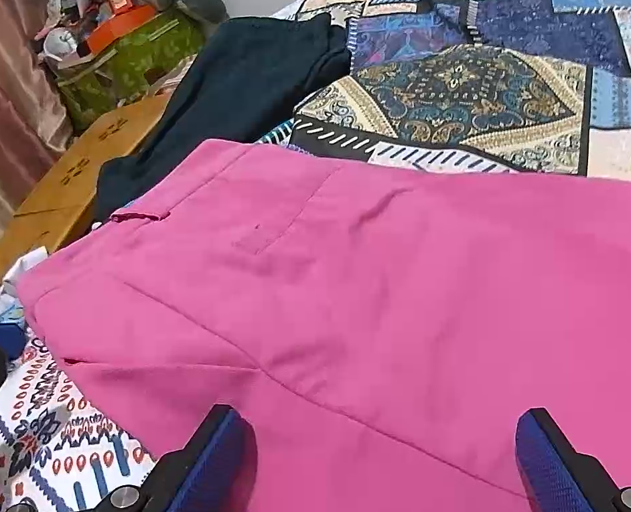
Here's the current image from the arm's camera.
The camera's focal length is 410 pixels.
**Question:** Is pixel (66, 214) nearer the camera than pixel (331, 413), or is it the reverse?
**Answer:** pixel (331, 413)

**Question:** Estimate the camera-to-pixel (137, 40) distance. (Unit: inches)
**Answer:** 52.5

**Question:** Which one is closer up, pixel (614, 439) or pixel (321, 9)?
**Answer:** pixel (614, 439)

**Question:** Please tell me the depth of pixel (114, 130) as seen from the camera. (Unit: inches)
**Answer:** 31.8

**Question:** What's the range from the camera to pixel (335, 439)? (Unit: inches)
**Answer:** 4.4

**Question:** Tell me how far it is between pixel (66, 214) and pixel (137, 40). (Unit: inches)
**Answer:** 42.1

